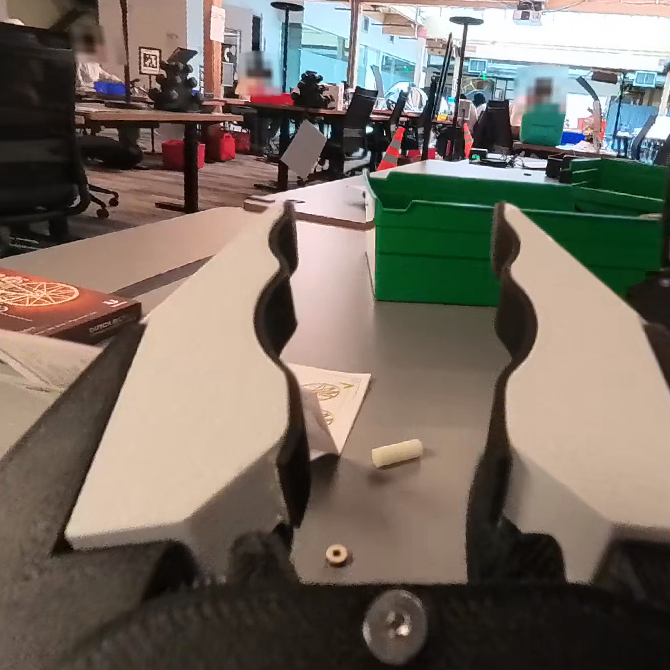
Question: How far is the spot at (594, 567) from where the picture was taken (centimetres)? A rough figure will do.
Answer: Looks like 7 cm.

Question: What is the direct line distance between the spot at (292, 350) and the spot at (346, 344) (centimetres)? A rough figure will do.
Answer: About 4 cm, straight-line.

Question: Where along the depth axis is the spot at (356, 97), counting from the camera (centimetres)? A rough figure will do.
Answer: It's 452 cm away.

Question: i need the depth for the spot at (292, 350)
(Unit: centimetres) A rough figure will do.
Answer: Looks like 42 cm.

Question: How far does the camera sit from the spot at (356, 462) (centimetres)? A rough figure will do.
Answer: Roughly 30 cm from the viewpoint.

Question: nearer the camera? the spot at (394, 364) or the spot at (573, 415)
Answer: The spot at (573, 415), by the look of it.

